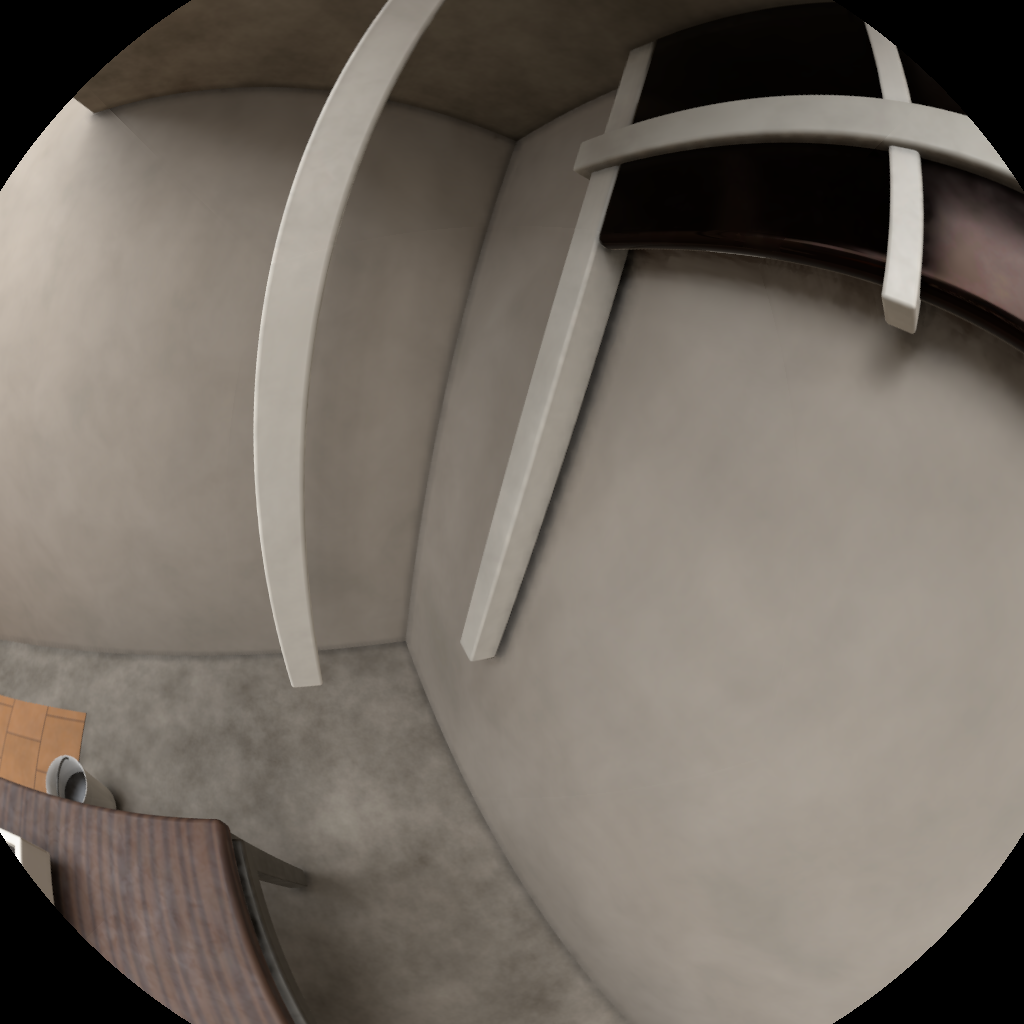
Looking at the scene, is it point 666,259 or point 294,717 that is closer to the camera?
point 666,259

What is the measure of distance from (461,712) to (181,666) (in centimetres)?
140.0

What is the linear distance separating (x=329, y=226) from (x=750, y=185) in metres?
0.500

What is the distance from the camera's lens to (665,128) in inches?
10.90

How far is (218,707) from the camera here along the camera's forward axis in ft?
3.484

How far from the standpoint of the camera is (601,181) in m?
0.428

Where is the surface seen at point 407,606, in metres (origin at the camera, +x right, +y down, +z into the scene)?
(-0.510, 0.461, 1.687)

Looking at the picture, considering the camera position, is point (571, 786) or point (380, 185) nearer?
point (571, 786)

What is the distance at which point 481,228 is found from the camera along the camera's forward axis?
963mm

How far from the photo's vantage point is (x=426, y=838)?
93.6cm

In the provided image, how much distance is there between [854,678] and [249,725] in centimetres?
184.9

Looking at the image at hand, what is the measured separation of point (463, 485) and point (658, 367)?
28.53 inches

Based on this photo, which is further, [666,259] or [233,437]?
[233,437]

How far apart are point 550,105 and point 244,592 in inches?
80.26

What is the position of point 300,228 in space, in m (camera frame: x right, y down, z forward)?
(-0.252, -0.337, 0.288)

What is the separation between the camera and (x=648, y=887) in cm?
42.2

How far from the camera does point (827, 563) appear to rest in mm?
294

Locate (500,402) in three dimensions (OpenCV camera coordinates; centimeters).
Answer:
(-2.9, -28.0, 90.2)

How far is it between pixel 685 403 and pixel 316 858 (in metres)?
1.666

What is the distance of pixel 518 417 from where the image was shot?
2.726 ft

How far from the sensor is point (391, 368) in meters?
1.105

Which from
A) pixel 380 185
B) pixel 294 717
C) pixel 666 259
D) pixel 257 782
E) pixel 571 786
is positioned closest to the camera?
pixel 666 259

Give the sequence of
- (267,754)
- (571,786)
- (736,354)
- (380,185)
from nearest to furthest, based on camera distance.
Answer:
1. (736,354)
2. (571,786)
3. (380,185)
4. (267,754)
